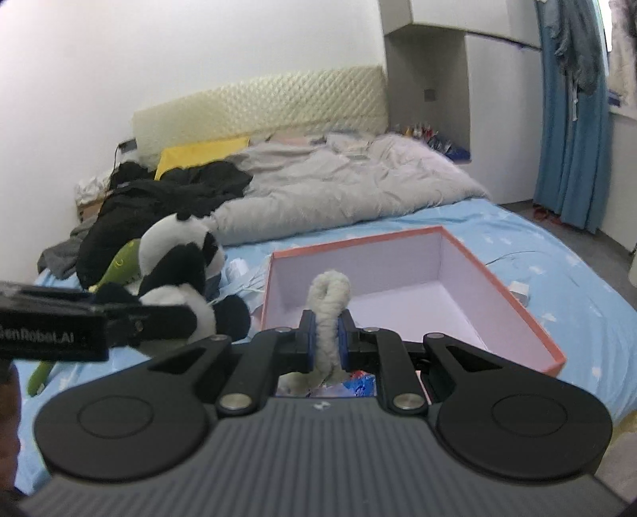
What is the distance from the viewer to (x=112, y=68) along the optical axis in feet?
4.886

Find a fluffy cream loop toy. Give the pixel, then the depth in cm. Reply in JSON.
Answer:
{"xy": [330, 313], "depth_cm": 13.0}

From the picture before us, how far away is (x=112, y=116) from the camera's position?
1.662m

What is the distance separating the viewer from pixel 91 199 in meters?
1.530

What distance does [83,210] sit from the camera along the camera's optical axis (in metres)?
1.538

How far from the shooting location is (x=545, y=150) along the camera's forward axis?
1.673 meters

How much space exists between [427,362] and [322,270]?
0.423 metres

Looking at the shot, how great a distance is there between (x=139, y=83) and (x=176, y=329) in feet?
7.566

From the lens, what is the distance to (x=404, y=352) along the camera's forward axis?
80mm

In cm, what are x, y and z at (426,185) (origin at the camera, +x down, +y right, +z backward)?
(-18.9, 32.4, -88.6)

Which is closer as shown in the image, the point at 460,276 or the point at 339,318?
the point at 339,318

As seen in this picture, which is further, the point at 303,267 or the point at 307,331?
the point at 303,267

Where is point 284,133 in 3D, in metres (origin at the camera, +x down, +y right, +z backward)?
(-0.749, -0.264, -1.864)

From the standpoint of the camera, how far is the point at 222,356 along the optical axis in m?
0.078

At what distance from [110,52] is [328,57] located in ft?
5.511

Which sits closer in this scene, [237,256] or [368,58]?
[237,256]

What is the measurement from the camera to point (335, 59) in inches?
69.29

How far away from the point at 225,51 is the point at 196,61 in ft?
0.714
